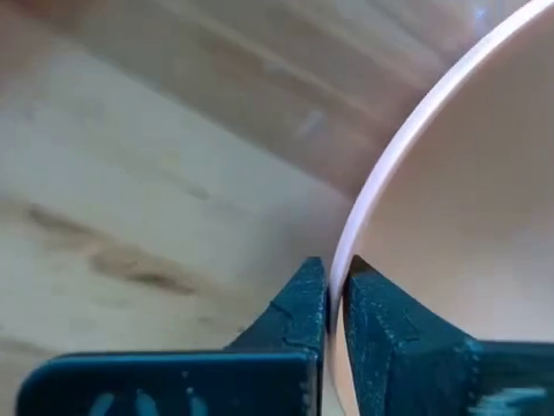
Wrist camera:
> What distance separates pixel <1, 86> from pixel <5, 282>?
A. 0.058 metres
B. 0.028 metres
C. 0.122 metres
A
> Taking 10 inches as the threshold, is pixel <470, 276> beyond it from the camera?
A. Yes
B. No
B
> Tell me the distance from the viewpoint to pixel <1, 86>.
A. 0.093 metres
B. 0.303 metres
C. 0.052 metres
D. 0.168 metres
A
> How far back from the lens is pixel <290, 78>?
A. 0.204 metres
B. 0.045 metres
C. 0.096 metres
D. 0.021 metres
C
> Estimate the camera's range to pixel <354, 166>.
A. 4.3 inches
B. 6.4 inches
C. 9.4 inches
A
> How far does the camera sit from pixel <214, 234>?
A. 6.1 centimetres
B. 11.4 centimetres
B
